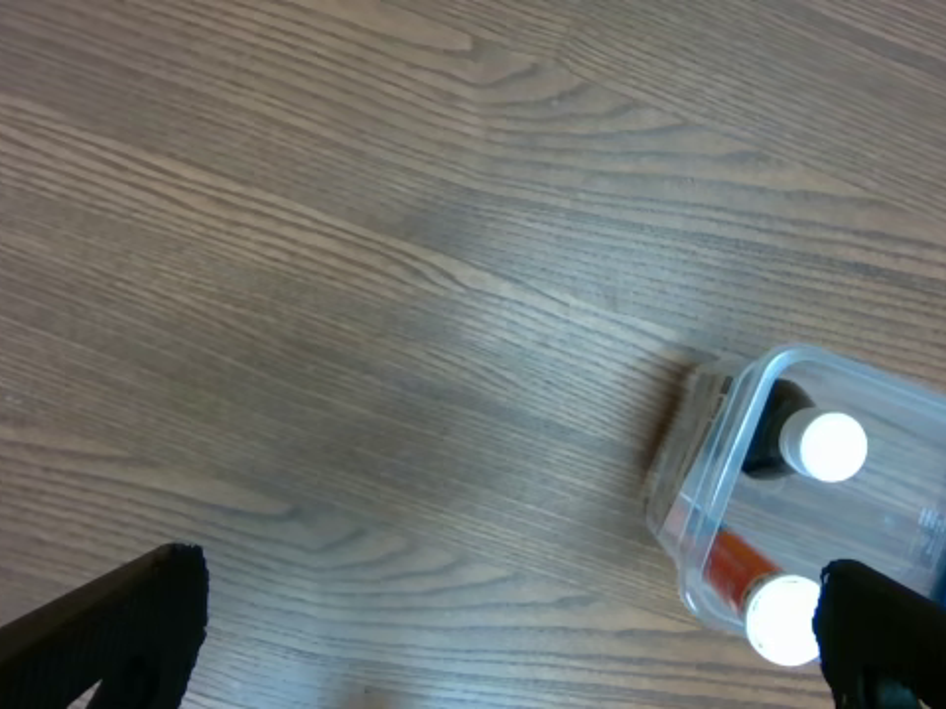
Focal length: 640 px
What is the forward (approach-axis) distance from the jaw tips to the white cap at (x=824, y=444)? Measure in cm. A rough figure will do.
About 15 centimeters.
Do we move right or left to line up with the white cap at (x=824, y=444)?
Right.
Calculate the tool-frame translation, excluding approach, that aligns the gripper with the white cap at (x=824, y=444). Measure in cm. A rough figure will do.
13 centimeters right and 8 centimeters down.
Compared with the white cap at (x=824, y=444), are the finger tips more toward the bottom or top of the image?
Bottom.
